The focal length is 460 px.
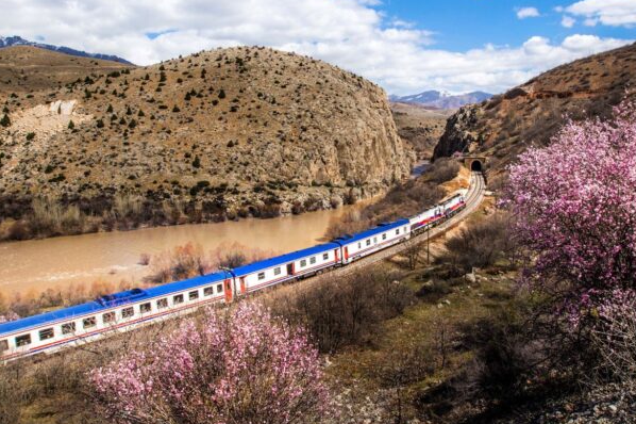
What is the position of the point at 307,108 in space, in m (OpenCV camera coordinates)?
(-1.41, -16.26, 71.23)

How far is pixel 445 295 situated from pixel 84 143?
55805 mm

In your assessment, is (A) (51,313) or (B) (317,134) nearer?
(A) (51,313)

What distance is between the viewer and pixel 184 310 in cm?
2263

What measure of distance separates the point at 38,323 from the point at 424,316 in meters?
15.5

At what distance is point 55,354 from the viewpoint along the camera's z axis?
19.0 metres

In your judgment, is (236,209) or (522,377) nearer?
(522,377)

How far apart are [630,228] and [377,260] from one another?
23614 mm

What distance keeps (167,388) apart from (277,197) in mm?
51193

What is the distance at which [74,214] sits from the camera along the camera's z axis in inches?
1864

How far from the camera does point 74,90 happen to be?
72.0m

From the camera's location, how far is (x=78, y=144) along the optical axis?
6093cm

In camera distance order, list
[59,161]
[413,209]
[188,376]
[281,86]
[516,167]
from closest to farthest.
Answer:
[188,376] < [516,167] < [413,209] < [59,161] < [281,86]

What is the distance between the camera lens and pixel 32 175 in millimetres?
56178

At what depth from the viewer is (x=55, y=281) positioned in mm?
33942

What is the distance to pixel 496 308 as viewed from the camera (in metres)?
17.9

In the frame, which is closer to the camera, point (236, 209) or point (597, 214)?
point (597, 214)

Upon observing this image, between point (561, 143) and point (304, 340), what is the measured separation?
740cm

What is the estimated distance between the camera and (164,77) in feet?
243

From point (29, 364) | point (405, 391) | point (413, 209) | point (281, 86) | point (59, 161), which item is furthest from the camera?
point (281, 86)

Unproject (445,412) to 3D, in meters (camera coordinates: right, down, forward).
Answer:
(3.09, 4.83, 11.03)

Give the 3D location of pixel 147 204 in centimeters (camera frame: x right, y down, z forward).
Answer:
(-1885, -96, 5199)

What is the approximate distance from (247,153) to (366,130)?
2264cm
